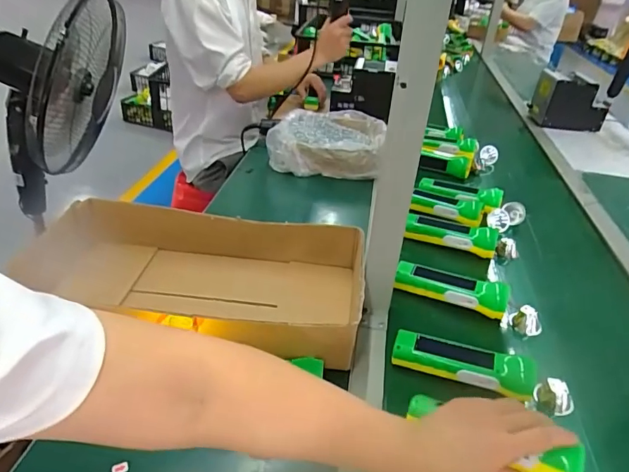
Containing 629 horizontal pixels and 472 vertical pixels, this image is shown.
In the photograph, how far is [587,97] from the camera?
1255mm

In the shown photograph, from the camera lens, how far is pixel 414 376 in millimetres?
562

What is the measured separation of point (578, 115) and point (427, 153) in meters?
0.58

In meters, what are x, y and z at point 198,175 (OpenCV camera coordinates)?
(-0.337, -0.176, 1.369)

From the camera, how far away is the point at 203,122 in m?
1.29

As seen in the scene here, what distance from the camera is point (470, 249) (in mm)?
760

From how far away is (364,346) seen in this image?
23.45 inches

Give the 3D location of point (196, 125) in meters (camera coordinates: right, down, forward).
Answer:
(-0.328, -0.308, 1.309)

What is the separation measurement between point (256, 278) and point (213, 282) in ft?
0.23

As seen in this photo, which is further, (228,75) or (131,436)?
(228,75)

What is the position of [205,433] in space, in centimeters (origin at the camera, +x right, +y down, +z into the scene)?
(-7.8, 14.2, 33.5)

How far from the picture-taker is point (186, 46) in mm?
1144

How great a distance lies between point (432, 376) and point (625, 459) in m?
0.47

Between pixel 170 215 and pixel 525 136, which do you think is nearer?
pixel 170 215

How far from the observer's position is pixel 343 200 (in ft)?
3.12

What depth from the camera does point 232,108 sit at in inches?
48.42

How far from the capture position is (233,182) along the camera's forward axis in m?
1.01

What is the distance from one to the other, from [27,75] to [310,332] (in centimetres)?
85.1

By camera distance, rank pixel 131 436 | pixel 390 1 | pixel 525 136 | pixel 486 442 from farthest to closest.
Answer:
pixel 390 1, pixel 525 136, pixel 486 442, pixel 131 436

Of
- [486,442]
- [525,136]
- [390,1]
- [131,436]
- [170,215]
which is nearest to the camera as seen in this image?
[131,436]

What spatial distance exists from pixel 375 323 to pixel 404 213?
0.15 m

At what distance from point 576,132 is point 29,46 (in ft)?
4.58

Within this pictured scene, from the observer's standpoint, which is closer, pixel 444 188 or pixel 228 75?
pixel 444 188
